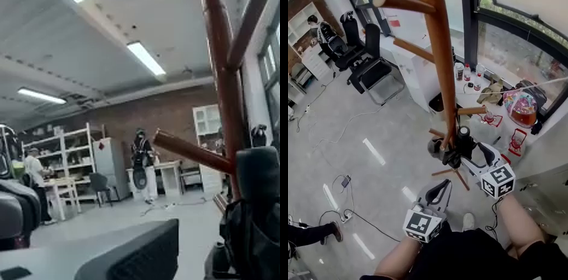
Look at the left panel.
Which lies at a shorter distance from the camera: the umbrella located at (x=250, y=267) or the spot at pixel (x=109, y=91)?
umbrella located at (x=250, y=267)

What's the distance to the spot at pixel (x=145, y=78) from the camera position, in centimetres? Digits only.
443.8

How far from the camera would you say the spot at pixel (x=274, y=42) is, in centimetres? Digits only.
183.6

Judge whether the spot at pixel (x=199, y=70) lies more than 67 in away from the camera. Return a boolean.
True

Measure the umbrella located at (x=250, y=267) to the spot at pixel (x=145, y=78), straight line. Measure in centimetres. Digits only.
458.8

